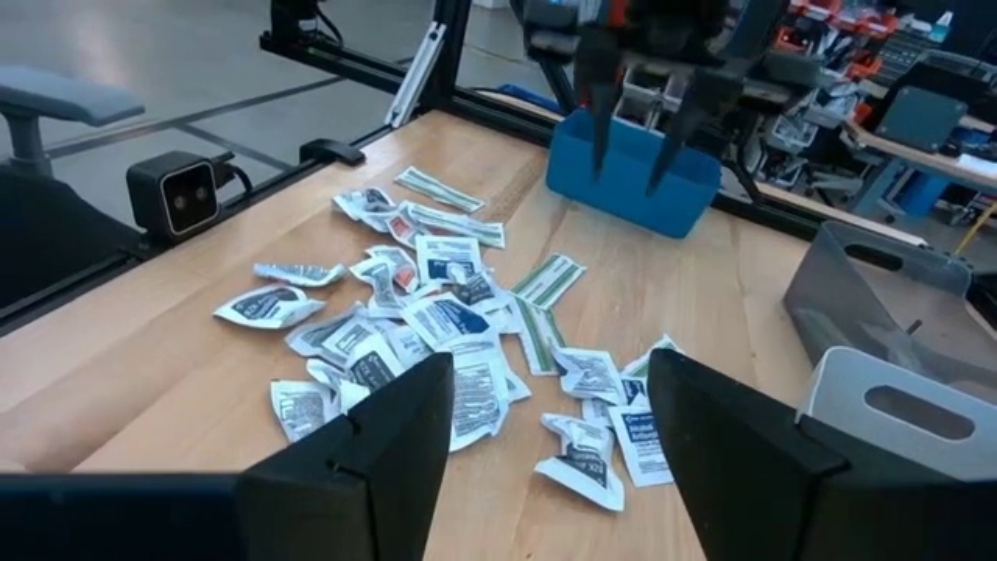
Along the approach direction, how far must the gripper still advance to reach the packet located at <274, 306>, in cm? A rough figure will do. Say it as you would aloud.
twenty centimetres
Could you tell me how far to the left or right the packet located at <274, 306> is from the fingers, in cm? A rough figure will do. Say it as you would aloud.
left fifteen centimetres
